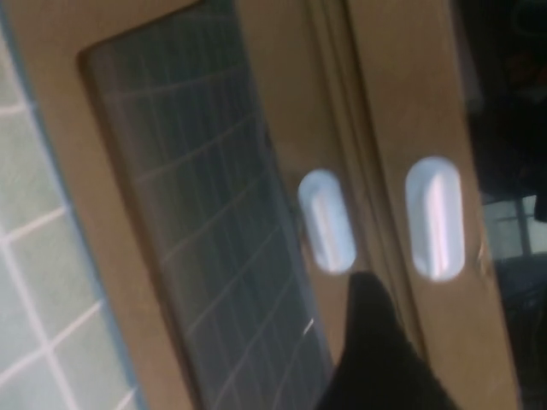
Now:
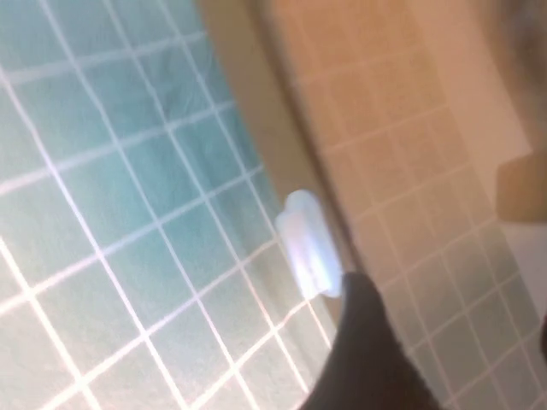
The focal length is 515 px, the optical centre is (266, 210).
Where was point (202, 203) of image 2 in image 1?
out of view
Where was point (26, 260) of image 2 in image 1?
out of view
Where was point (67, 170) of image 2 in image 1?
out of view
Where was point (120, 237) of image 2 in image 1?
out of view
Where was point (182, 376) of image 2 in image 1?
out of view
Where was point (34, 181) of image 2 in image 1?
out of view
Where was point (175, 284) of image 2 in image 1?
out of view
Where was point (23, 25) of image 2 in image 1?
out of view
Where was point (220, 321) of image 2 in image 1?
out of view
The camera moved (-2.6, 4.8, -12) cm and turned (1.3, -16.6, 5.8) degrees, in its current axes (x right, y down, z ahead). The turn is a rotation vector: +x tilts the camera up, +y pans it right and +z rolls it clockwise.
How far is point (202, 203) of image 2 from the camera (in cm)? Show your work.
In image 1: out of view, so can't triangulate
Estimated depth ≈ 32.2 cm
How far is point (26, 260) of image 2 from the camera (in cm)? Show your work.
In image 1: out of view, so can't triangulate
Estimated depth ≈ 24.4 cm
